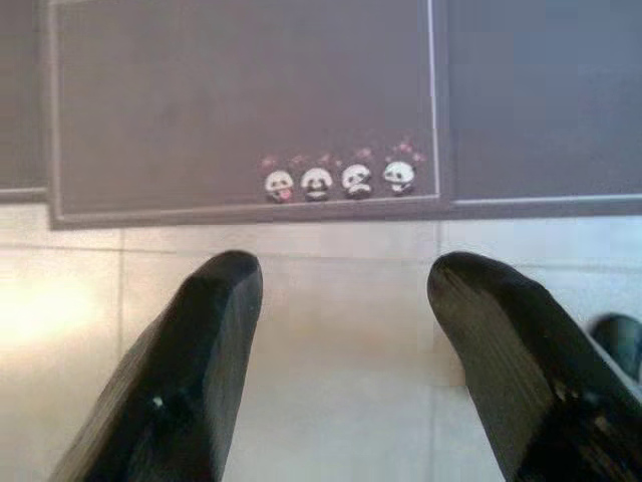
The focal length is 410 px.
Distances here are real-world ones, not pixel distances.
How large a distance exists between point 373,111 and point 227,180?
0.859 feet

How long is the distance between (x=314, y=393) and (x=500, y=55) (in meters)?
0.60

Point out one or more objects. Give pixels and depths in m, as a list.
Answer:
- pale tiled floor [341,402]: 0.657 m

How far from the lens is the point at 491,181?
1.990ft

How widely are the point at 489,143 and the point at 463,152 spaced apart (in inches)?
1.52

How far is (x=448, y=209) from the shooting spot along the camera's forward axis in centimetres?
61.7

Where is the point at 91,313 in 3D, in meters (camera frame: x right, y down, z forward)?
(-0.421, 0.131, 0.726)

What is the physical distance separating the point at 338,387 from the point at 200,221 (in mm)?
358

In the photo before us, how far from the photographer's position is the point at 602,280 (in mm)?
592

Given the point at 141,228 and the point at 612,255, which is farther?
the point at 141,228

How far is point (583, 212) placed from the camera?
0.59 meters

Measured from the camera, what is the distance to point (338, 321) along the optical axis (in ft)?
2.14

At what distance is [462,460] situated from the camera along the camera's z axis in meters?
0.63

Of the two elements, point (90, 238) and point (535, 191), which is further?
point (90, 238)

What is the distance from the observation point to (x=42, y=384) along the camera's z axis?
2.458 feet

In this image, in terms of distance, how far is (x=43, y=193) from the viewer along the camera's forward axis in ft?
2.41

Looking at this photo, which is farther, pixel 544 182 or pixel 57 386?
pixel 57 386

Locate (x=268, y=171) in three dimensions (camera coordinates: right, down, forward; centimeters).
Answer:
(-9.1, -11.4, 65.8)
